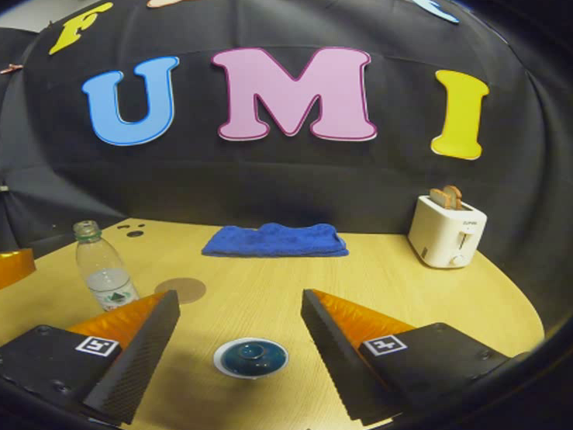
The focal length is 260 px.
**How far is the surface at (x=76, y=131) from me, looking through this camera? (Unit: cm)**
about 53.1 centimetres

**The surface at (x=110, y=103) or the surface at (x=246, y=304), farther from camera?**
the surface at (x=110, y=103)

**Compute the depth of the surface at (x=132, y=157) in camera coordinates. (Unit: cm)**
about 59.2 centimetres

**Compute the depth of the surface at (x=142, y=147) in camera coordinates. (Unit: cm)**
about 57.7 centimetres

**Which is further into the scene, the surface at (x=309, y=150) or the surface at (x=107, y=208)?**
the surface at (x=107, y=208)

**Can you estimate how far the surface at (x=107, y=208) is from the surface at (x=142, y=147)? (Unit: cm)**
about 32.4 centimetres

